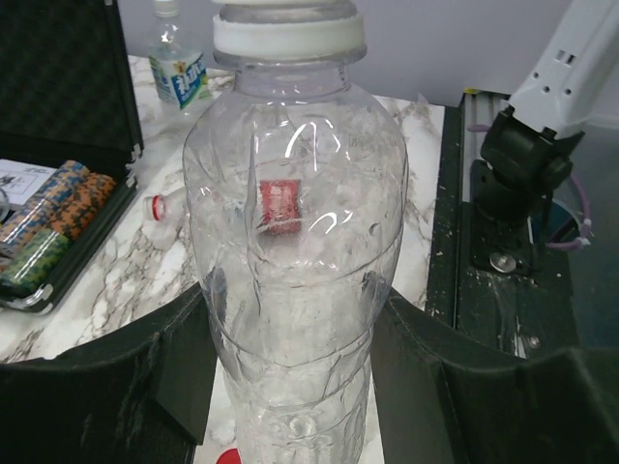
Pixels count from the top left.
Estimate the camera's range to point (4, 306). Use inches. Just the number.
15.2
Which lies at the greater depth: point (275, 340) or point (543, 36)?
point (543, 36)
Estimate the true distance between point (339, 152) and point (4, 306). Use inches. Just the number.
18.0
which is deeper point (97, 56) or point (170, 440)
point (97, 56)
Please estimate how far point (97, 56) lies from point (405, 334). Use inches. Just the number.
19.4
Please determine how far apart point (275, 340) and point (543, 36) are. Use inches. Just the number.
28.7
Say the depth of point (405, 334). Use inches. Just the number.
3.5
